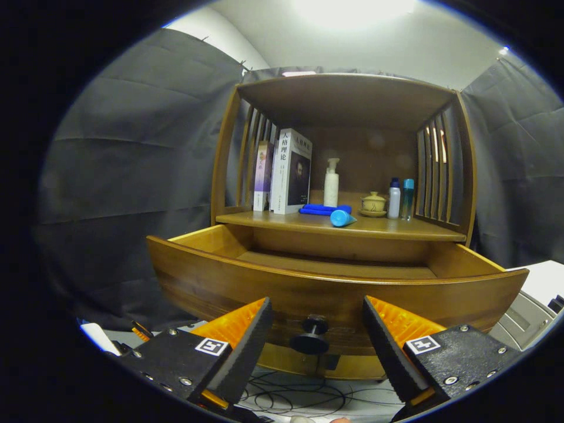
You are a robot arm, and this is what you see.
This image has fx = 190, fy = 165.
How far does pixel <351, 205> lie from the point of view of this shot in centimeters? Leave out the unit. 65.0
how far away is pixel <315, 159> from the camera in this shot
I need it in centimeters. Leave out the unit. 68.2
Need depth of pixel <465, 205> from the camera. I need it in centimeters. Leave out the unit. 24.5
